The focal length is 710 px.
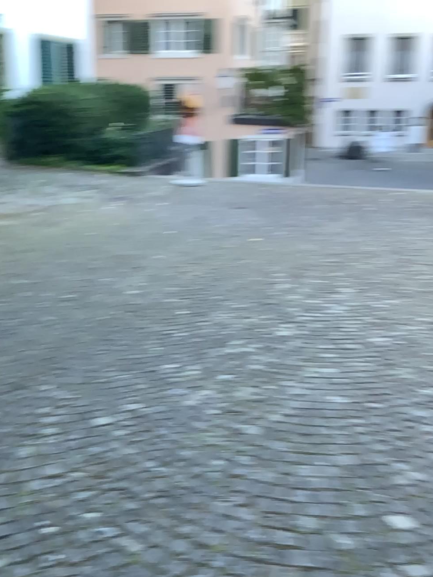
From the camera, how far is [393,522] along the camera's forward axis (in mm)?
2580

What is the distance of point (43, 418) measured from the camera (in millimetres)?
3362

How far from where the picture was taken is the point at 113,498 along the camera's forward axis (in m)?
2.64

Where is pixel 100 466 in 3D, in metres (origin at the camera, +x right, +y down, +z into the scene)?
(-0.47, 0.72, 2.90)

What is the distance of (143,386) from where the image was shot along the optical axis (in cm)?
386

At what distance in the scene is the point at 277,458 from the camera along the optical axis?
3036 mm

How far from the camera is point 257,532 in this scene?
8.08ft

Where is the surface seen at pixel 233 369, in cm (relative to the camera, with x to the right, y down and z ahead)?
(10, 47, 419)

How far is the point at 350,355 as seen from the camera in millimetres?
4524

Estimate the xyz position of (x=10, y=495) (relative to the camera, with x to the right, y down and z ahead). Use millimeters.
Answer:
(-761, 765, 2639)

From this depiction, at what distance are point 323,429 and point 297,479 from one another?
0.54 m

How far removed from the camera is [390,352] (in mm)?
4619

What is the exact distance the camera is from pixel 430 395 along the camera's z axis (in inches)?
153
